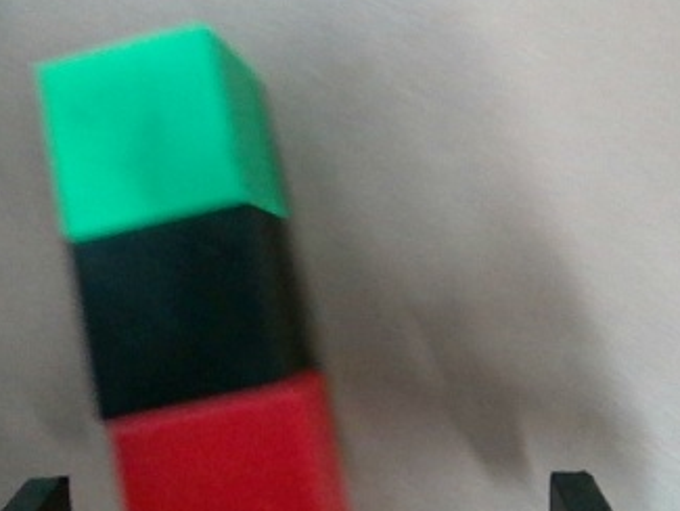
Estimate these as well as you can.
**camera to the surface at [662, 65] distance pls
In cm, please. Tell me briefly.**
16.8 cm.

**camera to the surface at [547, 338] distance pls
In cm, please. Tell me briefly.**
16.9 cm.

**camera to the surface at [499, 405] distance pls
In cm, please. Tell me briefly.**
17.0 cm.

**camera to the surface at [99, 401] distance pls
In cm, please. Tell me briefly.**
14.1 cm.

**camera to the surface at [302, 51] distance pls
In cm, please. Tell me briefly.**
17.9 cm.

